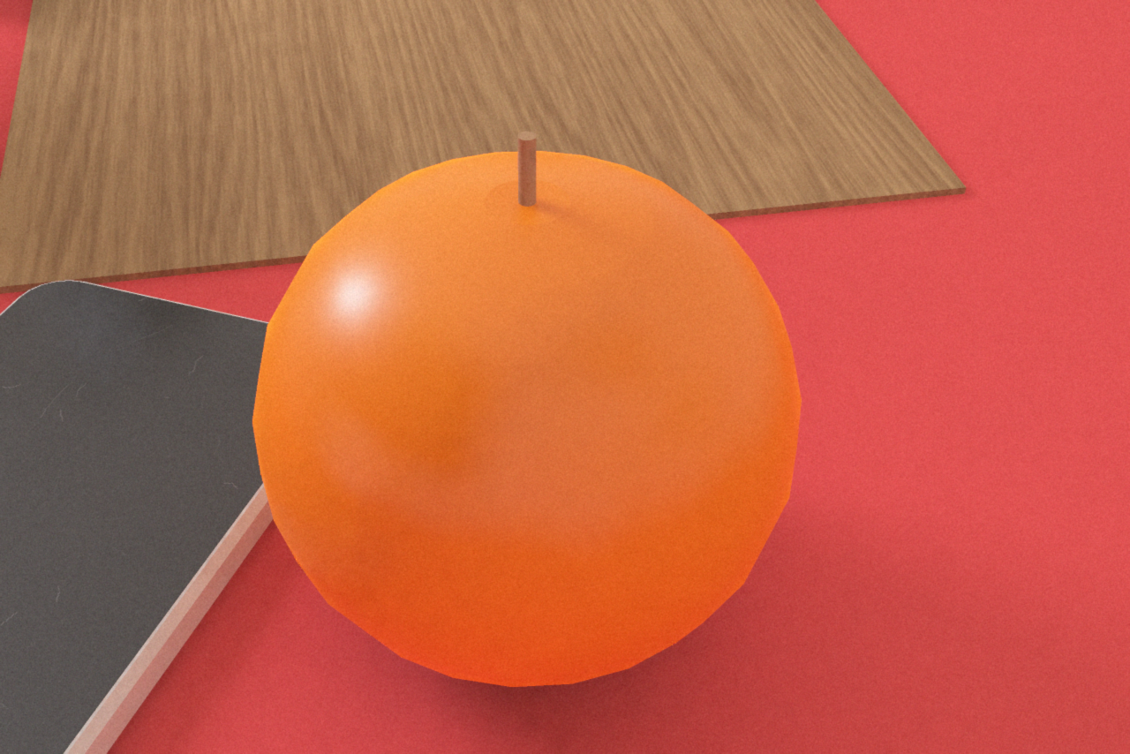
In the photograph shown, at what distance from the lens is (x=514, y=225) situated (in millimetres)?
195

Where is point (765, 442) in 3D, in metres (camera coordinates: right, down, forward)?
(0.027, 0.009, 0.199)

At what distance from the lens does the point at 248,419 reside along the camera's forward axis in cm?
26.7

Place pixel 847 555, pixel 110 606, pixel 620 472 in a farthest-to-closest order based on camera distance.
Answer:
pixel 847 555 → pixel 110 606 → pixel 620 472

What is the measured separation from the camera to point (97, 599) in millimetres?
232

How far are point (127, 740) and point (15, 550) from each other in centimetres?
4.1

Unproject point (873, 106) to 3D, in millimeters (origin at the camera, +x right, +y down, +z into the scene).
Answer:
(80, -70, 378)

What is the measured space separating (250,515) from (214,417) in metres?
0.027

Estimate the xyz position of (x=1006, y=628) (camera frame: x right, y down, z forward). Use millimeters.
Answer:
(73, 42, 240)

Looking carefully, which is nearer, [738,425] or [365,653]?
[738,425]

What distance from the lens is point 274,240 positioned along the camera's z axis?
325 millimetres

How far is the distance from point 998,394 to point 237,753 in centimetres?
16.1

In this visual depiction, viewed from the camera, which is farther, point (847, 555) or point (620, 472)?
point (847, 555)

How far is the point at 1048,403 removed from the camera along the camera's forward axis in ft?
0.940

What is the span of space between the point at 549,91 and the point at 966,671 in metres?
0.205

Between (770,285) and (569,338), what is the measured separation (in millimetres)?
140

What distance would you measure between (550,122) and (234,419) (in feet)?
0.452

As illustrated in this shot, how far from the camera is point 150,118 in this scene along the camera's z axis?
368 mm

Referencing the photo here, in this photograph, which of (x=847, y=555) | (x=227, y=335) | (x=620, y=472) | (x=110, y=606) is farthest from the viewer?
(x=227, y=335)

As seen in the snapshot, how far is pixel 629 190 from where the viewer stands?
0.676 feet

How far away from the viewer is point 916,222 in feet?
1.107

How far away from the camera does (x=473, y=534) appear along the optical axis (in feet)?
0.608
